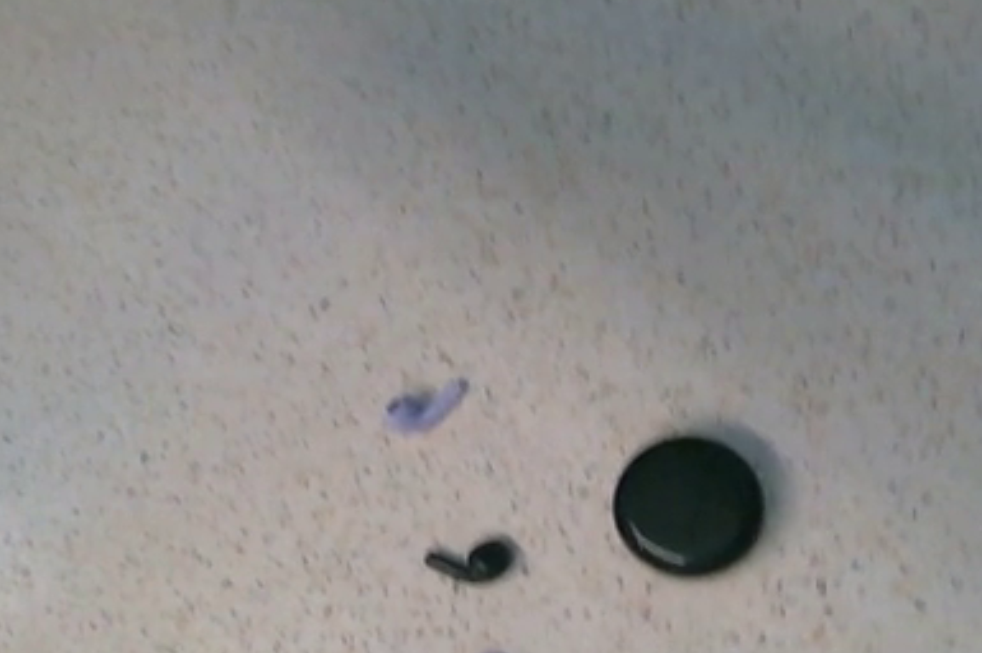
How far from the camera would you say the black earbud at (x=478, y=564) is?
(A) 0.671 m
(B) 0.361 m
(B)

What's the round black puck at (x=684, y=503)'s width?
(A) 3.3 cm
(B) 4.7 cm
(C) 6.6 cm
(B)

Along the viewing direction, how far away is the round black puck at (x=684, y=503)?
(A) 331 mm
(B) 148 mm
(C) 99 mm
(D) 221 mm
(A)

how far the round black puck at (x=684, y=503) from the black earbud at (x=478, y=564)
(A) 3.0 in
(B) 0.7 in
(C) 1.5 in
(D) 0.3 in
(A)

